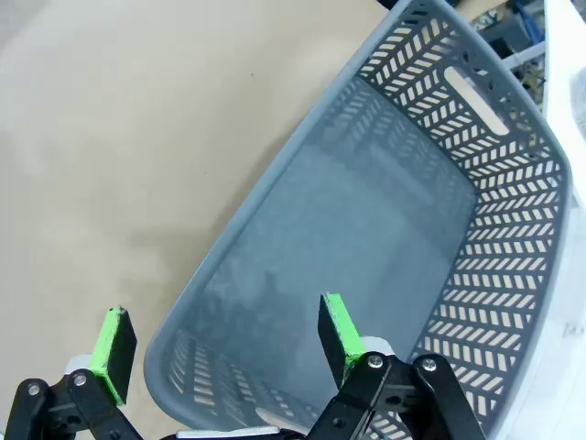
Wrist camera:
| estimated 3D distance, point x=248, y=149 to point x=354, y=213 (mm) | 102 |
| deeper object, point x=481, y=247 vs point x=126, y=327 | point x=481, y=247 |
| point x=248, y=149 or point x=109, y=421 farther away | point x=248, y=149 |
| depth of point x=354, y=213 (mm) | 277 |
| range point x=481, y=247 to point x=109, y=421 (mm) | 327 |
